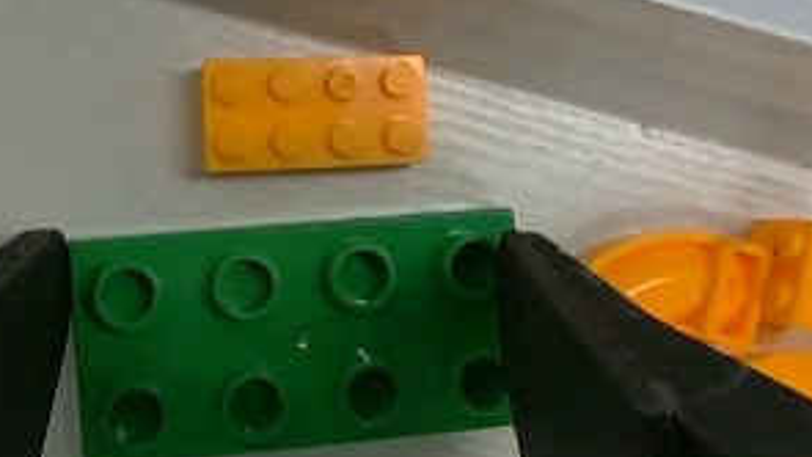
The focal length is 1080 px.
Operator: If you measured straight from the orange brick seen at (348,111) to the green plastic brick seen at (323,331) with a ruler, what would you get in centimetres? No need to be exact.
Robot: That's roughly 3 cm.
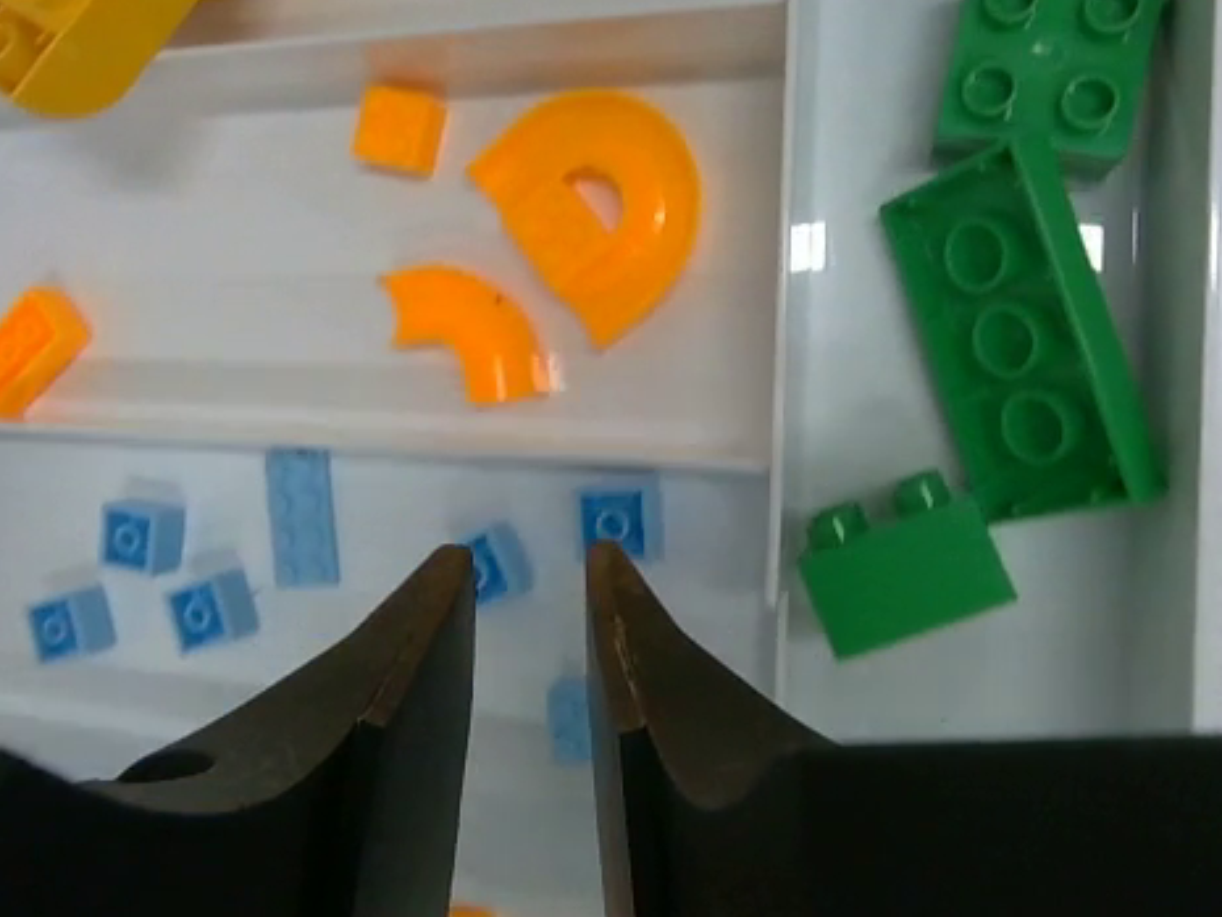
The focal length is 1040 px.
Operator: If you measured straight from the orange curved brick seen at (616,277) to the white tray seen at (784,22) with a ruler, what would you get in centimetres? No need to be exact.
Robot: That's roughly 6 cm.
